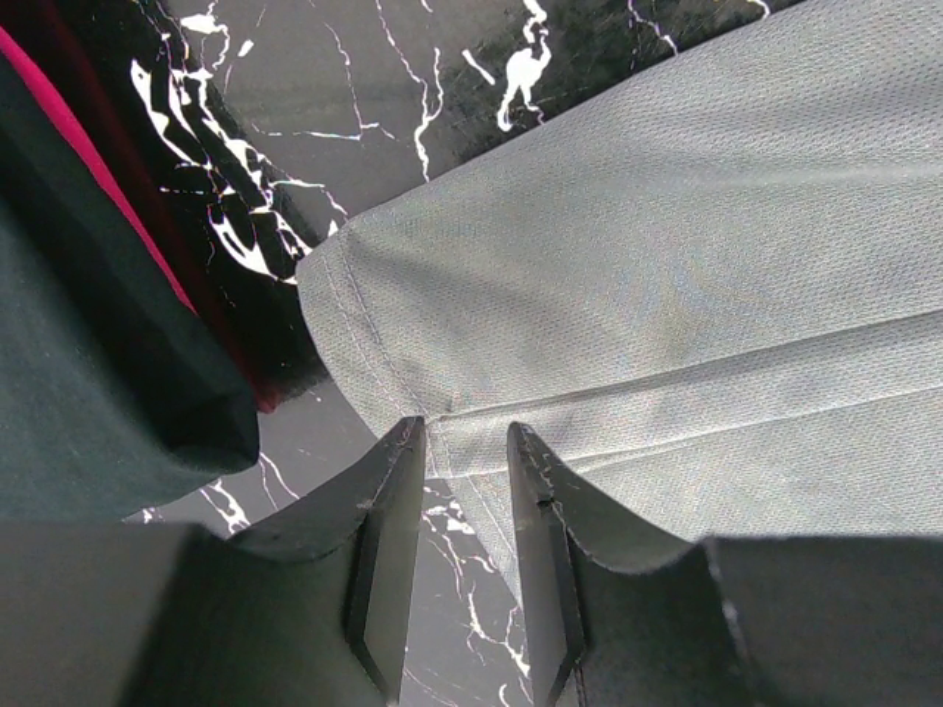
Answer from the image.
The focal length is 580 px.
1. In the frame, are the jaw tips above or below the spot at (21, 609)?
Above
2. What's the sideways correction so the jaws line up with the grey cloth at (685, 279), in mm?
Right 58 millimeters
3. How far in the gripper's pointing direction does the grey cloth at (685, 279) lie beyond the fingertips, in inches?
About 1.3 inches
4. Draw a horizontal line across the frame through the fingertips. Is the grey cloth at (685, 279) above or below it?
Above
